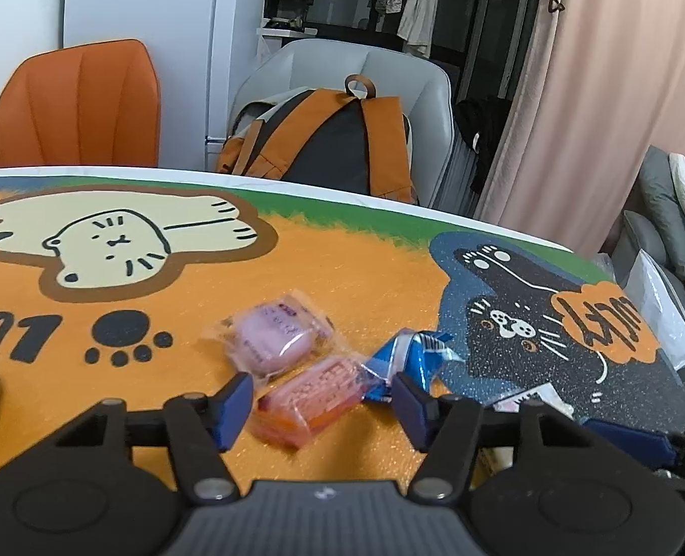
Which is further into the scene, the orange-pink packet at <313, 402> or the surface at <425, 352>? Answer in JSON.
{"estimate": "surface at <425, 352>"}

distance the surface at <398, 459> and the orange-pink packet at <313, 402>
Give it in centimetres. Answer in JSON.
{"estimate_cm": 5.3}

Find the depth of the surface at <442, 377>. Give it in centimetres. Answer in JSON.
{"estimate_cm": 20.8}

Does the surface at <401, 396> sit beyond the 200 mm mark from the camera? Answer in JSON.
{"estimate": false}

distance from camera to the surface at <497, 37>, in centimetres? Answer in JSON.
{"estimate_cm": 212.8}

